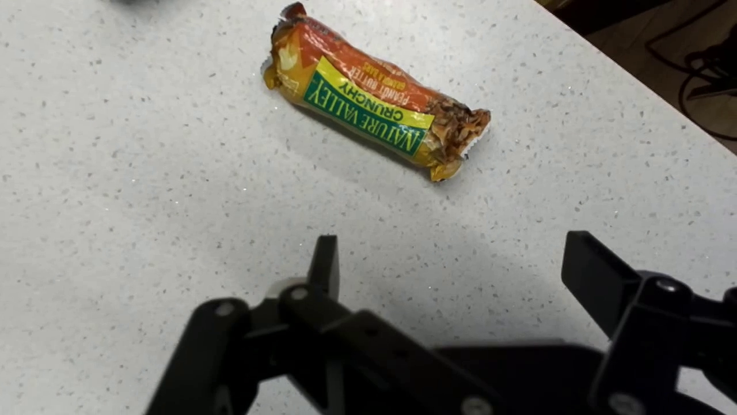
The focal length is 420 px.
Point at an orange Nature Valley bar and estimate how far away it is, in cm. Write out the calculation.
Position in the image: (368, 103)
Endpoints: (270, 38), (469, 151)
Size in pixels = sqrt((469 - 270)**2 + (151 - 38)**2) = 229 px
Actual size ~ 11.9 cm
Distance = focal length * actual size / size in pixels = 420 * 11.9 / 229 = 21.8 cm
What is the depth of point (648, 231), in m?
0.258
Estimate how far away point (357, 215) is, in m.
0.256
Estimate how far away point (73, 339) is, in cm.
27.0
